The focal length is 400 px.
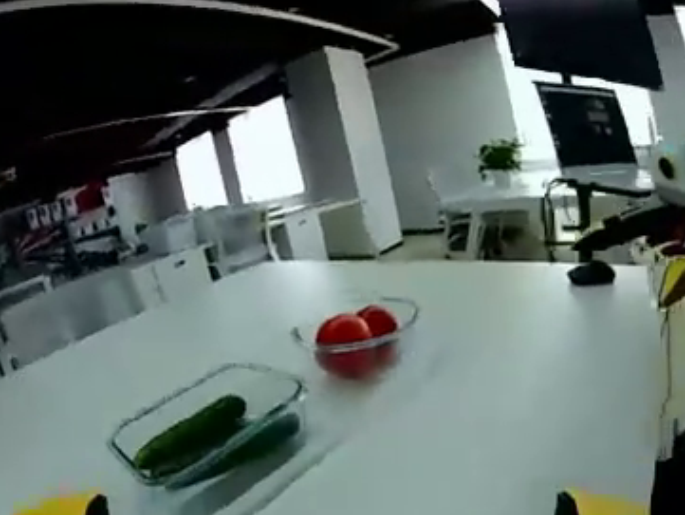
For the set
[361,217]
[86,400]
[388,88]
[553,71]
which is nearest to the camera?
[86,400]

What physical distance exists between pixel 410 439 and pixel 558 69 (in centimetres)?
83.7

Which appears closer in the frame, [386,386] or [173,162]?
[386,386]

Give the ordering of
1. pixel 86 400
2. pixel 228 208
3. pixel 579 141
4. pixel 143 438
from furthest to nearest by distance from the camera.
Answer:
1. pixel 228 208
2. pixel 579 141
3. pixel 86 400
4. pixel 143 438

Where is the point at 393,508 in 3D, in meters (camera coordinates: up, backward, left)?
(-0.190, -0.262, -0.041)

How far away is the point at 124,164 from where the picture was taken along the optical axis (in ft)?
19.443

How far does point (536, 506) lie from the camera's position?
0.744 feet

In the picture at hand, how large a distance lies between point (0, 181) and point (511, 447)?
7.198m

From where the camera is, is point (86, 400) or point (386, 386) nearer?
point (386, 386)

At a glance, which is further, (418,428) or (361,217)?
(361,217)

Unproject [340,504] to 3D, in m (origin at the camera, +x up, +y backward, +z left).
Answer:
(-0.196, -0.277, 0.000)

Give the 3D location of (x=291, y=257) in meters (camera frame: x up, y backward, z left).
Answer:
(0.002, -3.237, 0.415)

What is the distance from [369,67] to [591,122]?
5054mm

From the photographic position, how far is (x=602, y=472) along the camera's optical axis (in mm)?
235

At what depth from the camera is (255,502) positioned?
0.290m

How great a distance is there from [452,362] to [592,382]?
18.0 centimetres

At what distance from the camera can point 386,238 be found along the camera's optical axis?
4.533 metres

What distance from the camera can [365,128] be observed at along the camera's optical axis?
4364mm

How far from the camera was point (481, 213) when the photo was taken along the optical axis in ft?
7.771

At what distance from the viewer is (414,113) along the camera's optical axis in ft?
16.613

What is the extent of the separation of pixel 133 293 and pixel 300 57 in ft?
13.238

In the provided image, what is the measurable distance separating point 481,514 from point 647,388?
0.784 feet

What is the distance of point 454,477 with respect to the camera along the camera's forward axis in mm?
281
